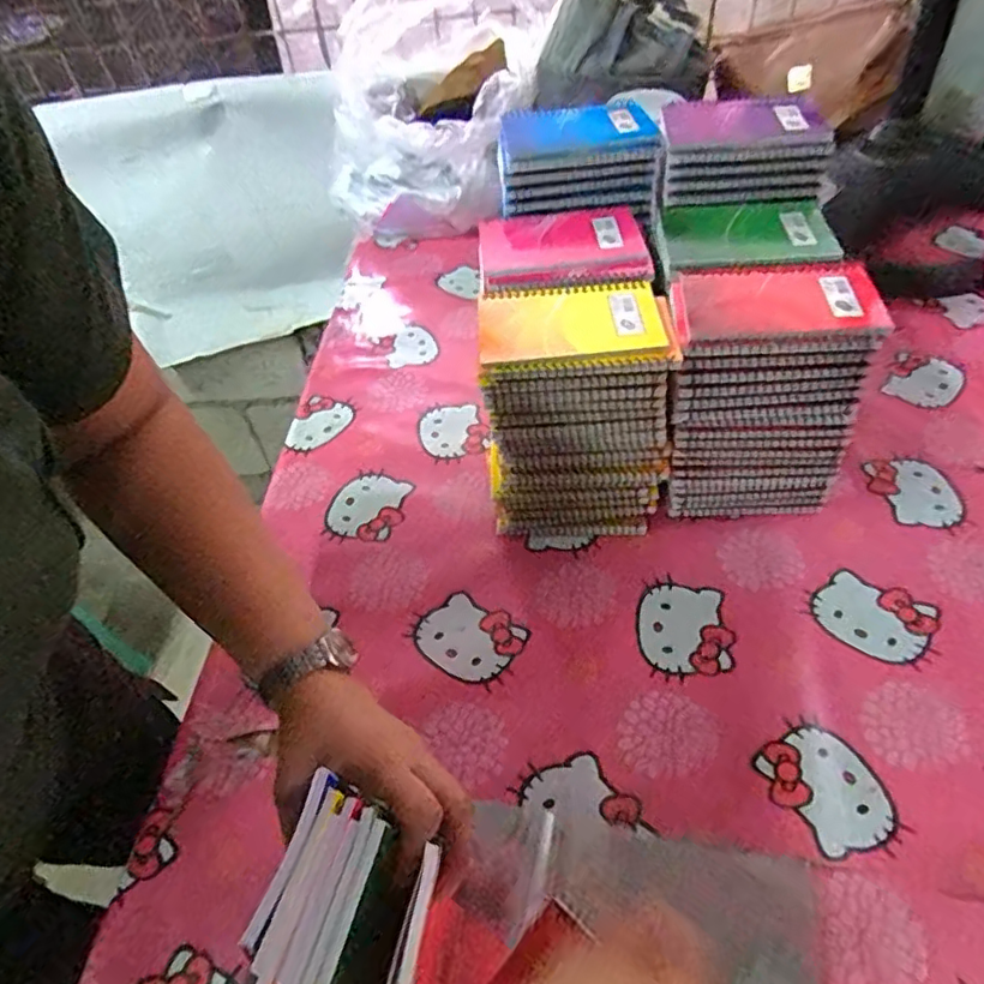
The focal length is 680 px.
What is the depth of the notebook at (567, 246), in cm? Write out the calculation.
Endpoints: (478, 258), (646, 244)
Physical size ≈ 14.0 cm
Size in the image = sqrt((646 - 478)^2 + (258 - 244)^2) = 169 px
Distance from the camera = focal length * physical size / size in the image = 680 * 14.0 / 169 = 56.3 cm
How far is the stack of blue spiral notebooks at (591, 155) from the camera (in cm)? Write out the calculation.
Endpoints: (497, 162), (661, 162)
Physical size ≈ 14.8 cm
Size in the image = 661 - 497 = 164 px
Distance from the camera = focal length * physical size / size in the image = 680 * 14.8 / 164 = 61.4 cm
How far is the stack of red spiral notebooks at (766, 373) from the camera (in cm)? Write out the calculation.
Endpoints: (778, 266), (778, 514)
Physical size ≈ 20.6 cm
Size in the image = 514 - 266 = 248 px
Distance from the camera = focal length * physical size / size in the image = 680 * 20.6 / 248 = 56.5 cm
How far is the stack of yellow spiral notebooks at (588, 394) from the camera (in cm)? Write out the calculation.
Endpoints: (576, 287), (576, 535)
Physical size ≈ 20.7 cm
Size in the image = 535 - 287 = 248 px
Distance from the camera = focal length * physical size / size in the image = 680 * 20.7 / 248 = 56.8 cm
